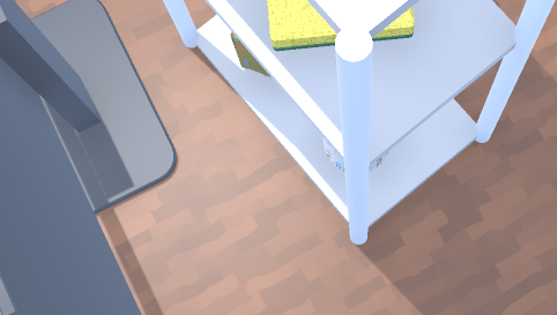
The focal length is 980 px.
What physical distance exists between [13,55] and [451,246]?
446 millimetres

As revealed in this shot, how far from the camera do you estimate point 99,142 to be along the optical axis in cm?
100.2

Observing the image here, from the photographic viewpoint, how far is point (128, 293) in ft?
2.72

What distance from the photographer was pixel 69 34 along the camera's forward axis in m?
1.03

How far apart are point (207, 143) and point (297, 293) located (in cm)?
17.9

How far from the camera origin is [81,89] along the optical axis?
981 millimetres

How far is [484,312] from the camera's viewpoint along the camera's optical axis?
93.7cm

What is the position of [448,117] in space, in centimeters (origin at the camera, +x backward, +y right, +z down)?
(-97.5, 17.0, -4.0)

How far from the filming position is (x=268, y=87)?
99.9cm

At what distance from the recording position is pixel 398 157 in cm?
97.0

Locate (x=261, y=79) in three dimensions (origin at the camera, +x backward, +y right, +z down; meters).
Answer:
(-1.002, -0.017, -0.080)

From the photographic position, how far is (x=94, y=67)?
1.02 m
